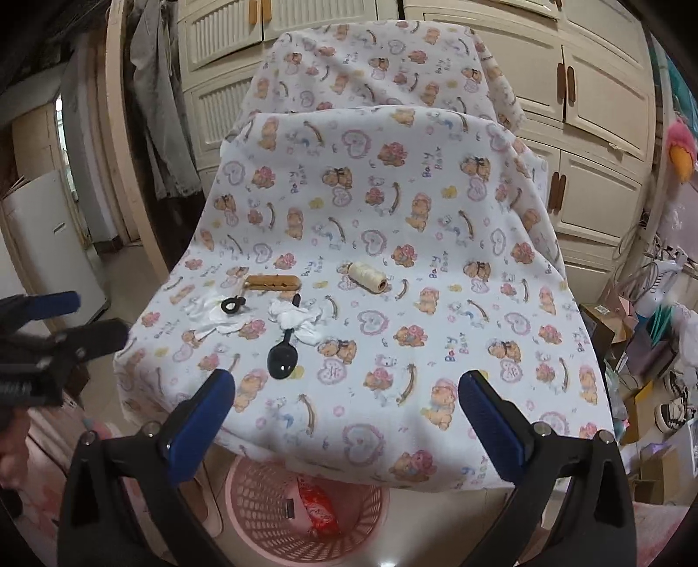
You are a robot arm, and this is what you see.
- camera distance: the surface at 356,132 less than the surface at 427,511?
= Yes.
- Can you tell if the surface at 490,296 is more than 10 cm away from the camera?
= Yes.
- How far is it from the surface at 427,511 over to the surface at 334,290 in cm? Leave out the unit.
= 50.4
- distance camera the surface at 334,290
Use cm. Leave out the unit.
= 32.1
